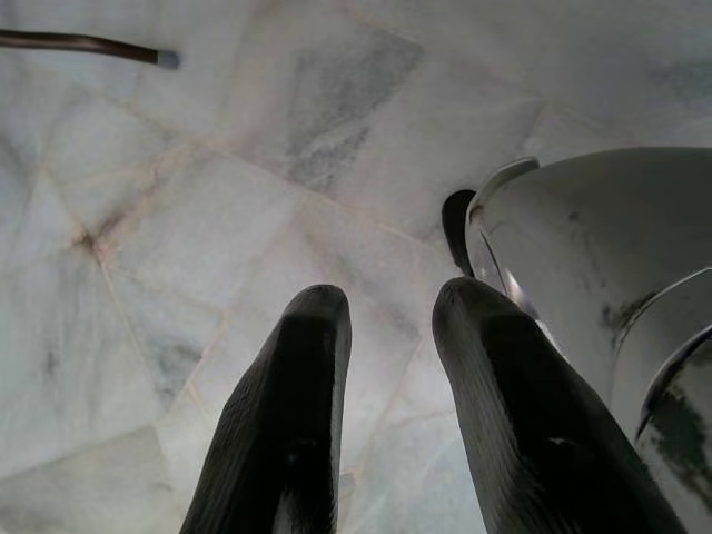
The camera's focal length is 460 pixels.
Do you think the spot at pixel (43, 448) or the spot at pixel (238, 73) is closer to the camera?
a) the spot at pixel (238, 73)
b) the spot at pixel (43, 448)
a) the spot at pixel (238, 73)
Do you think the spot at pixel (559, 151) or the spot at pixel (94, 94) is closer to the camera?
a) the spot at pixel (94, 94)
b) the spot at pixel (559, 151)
b) the spot at pixel (559, 151)
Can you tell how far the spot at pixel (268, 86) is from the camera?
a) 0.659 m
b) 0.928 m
a) 0.659 m
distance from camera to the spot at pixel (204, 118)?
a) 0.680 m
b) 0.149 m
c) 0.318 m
a) 0.680 m
